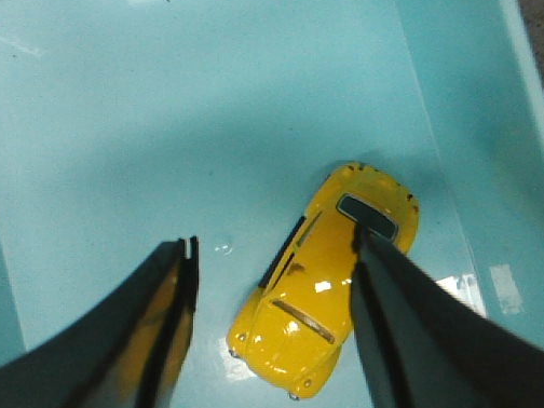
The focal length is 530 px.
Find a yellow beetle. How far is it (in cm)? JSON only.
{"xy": [291, 327], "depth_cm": 22.0}
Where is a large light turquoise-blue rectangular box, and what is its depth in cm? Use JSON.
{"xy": [143, 81], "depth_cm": 26.6}
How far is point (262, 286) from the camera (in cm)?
24.3
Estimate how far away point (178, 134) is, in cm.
26.2
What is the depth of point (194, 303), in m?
0.122
